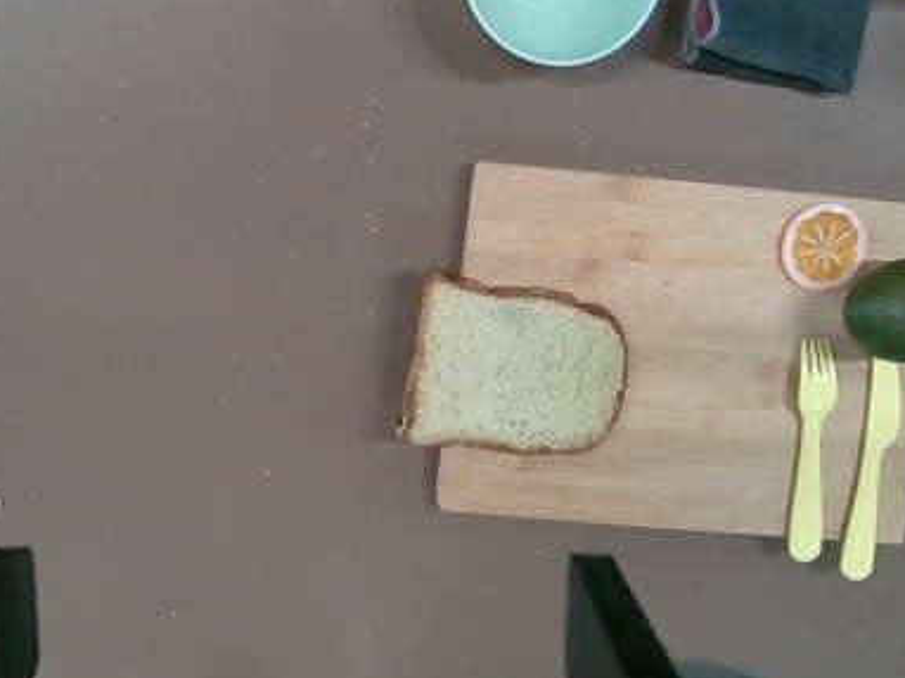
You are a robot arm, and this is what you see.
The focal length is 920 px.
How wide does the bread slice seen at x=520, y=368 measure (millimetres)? 138 millimetres
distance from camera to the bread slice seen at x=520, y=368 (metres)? 0.59 metres
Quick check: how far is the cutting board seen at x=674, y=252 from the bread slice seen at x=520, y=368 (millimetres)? 127 millimetres
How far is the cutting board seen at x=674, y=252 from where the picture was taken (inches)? 24 inches
